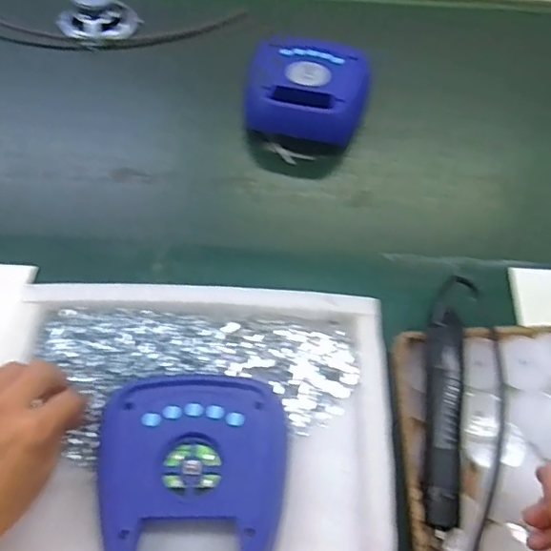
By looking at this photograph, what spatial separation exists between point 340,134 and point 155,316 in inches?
12.70

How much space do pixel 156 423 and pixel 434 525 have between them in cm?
24.5

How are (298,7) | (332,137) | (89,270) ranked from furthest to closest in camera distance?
(298,7), (332,137), (89,270)

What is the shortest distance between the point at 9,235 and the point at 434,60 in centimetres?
68.1

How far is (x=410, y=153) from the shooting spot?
0.714 m

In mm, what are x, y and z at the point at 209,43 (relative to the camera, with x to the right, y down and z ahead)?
(-97, -340, 786)

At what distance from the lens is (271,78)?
67.7cm

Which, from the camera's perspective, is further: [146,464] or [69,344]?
[69,344]

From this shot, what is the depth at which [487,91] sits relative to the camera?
2.749 feet

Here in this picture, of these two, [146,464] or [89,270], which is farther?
[89,270]

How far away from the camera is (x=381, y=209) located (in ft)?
2.144

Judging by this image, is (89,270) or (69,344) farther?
(89,270)

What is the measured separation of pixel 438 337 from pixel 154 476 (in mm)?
283

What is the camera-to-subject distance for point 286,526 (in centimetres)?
45.3

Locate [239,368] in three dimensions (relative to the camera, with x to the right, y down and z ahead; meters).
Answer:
(-0.035, 0.090, 0.520)

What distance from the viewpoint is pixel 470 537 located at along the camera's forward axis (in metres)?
0.439

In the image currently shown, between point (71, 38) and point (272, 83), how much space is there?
0.326 metres

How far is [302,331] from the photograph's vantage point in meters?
0.534

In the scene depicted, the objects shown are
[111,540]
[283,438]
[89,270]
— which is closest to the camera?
[111,540]

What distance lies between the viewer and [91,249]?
610 millimetres

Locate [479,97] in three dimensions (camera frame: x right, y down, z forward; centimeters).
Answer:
(31.8, -27.7, 83.7)

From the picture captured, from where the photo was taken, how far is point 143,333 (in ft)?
1.726

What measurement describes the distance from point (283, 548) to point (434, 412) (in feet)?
0.579
